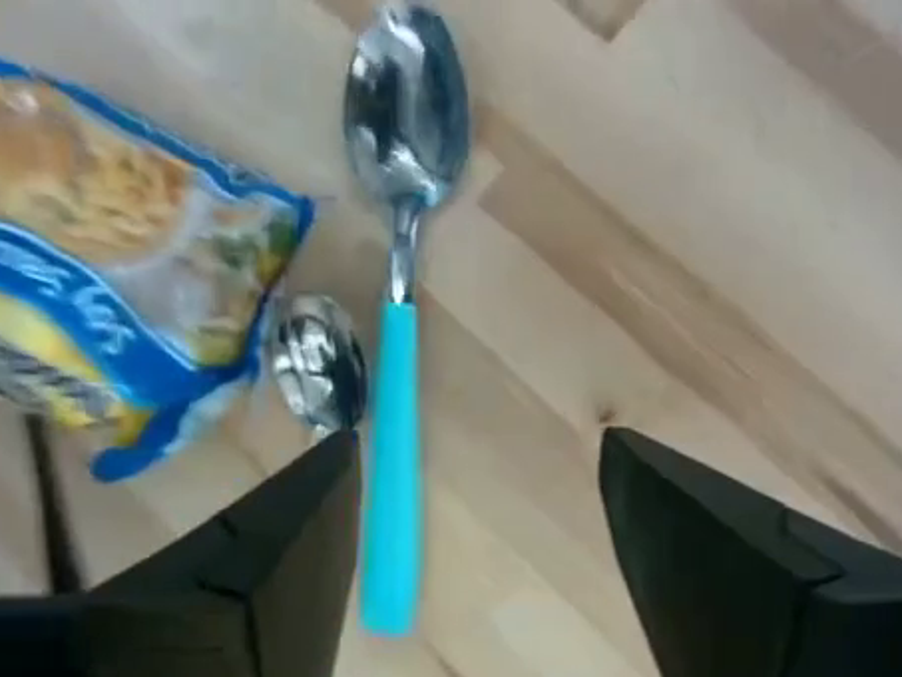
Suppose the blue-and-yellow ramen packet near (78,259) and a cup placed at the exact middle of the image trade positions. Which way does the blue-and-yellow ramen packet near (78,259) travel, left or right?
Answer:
Right.
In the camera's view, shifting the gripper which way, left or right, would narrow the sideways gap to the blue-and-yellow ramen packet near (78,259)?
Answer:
Left.
